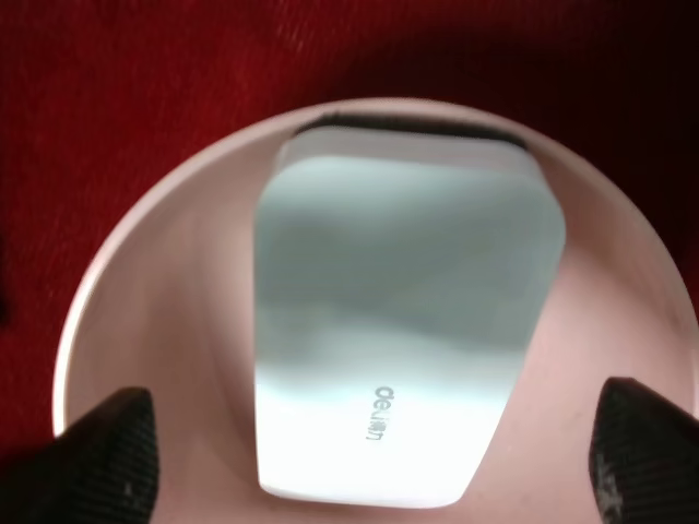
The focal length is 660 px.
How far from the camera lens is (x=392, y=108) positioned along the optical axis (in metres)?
0.149

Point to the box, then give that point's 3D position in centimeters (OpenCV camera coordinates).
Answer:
[398, 328], at (1.0, 1.5, 15.5)

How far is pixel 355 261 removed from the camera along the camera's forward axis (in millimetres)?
145

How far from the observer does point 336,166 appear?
0.442 feet

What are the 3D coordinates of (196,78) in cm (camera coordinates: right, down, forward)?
(-4.8, -5.7, 20.0)

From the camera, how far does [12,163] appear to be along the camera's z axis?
8.23 inches

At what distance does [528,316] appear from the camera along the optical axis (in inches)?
6.01

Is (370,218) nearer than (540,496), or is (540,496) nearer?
(370,218)

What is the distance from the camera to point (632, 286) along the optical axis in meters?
0.171

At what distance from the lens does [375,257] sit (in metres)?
0.145

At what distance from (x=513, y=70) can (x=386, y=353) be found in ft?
0.320

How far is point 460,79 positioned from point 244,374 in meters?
0.113

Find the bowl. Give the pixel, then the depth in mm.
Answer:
[142,285], 171 mm

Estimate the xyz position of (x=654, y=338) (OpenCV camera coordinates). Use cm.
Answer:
(7.6, 1.9, 17.1)

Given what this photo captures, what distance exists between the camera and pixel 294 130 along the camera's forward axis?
15.1 cm

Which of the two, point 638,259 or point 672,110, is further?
point 672,110

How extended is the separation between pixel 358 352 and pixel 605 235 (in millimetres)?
69

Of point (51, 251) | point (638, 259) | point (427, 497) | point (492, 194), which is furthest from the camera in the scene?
point (51, 251)
